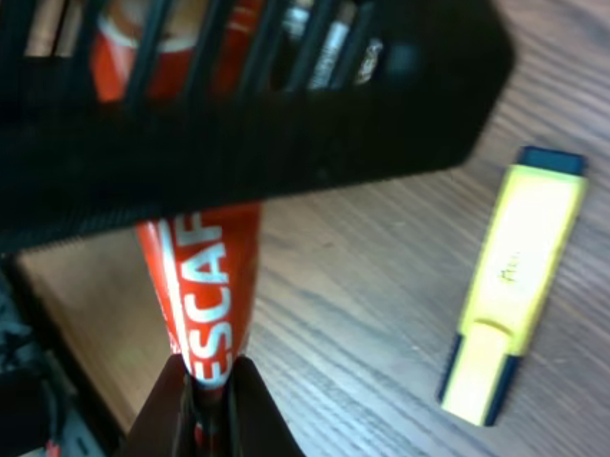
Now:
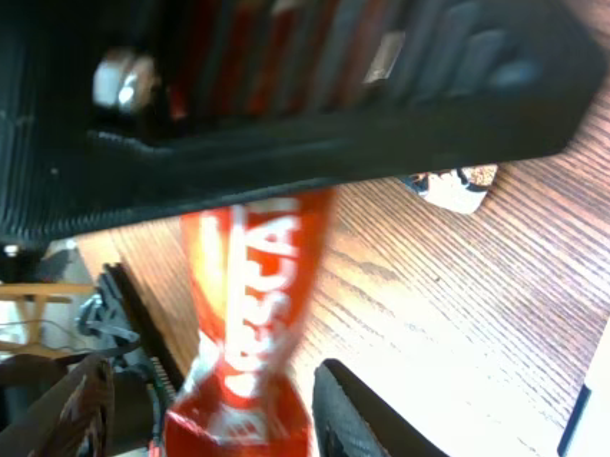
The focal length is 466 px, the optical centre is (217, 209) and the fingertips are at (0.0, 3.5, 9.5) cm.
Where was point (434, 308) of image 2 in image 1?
[325, 273]
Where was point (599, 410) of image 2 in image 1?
[470, 353]
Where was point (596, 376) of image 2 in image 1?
[468, 321]
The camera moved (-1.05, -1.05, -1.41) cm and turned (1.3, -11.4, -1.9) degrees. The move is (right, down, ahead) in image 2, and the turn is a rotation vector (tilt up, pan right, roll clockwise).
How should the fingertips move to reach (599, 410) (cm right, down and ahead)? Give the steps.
In image 1: (470, 353)
Lens distortion: small, but the parallax is too slight for a reliable depth
Depth ≈ 18.0 cm
Right of the camera ≈ 14.9 cm
Down from the camera ≈ 7.9 cm
Offset = (right, down, depth) − fingertips = (14.9, 7.9, 18.0) − (0.0, 3.5, 9.5) = (14.9, 4.4, 8.5) cm
Between the fingers? no
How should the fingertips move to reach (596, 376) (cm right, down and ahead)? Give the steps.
In image 1: (468, 321)
Lens distortion: small
With the camera's turn undone = (468, 321) rotated by (-1.3, 11.4, 1.9) degrees = (601, 361)
Parallax in y = 361 − 376 = -15 px
Pixels from centre = 361 − 209 = 152 px
Depth = (focal length × move down − pixels from centre × move ahead) / parallax = (466 × (-1.05) − 152 × (-1.41)) / (-15) = (-489.3 − (-214.32)) / (-15) = -274.98 / (-15) = 18.3 cm
Right of the camera ≈ 15.1 cm
Down from the camera ≈ 6.6 cm
Offset = (right, down, depth) − fingertips = (15.1, 6.6, 18.3) − (0.0, 3.5, 9.5) = (15.1, 3.1, 8.8) cm
Between the fingers? no
